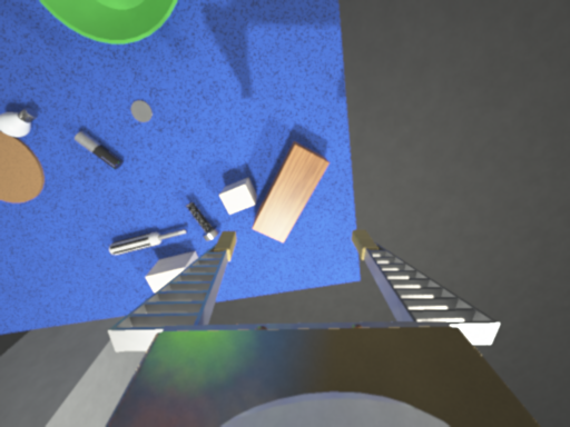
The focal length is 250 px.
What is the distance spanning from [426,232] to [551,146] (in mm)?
582

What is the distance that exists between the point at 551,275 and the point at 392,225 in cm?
90.1

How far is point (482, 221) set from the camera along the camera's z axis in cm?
115.6

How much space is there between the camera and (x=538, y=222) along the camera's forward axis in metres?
1.161

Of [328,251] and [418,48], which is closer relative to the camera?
[328,251]

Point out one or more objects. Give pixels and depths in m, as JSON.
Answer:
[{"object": "coin", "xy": [141, 111], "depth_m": 0.283}, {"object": "bulb", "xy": [17, 122], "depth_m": 0.269}, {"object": "screwdriver", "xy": [141, 241], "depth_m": 0.330}, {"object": "block", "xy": [290, 191], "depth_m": 0.288}, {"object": "coaster", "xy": [19, 170], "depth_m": 0.305}, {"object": "bolt", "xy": [204, 221], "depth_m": 0.322}]

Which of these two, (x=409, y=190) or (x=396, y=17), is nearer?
(x=396, y=17)

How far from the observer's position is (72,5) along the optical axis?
0.237 m

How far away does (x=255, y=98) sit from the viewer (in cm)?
28.1

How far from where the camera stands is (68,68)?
0.879 ft

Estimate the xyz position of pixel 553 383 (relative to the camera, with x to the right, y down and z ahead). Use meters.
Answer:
(1.700, 1.073, 1.588)

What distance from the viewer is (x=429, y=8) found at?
0.851 meters

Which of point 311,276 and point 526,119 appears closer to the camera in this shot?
point 311,276

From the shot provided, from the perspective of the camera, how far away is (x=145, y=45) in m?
0.261

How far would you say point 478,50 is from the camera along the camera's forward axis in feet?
2.950

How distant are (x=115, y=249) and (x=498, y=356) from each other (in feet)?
6.734

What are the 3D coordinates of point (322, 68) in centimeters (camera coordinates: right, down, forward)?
(4.0, -15.6, 27.0)

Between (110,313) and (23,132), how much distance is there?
0.273 metres
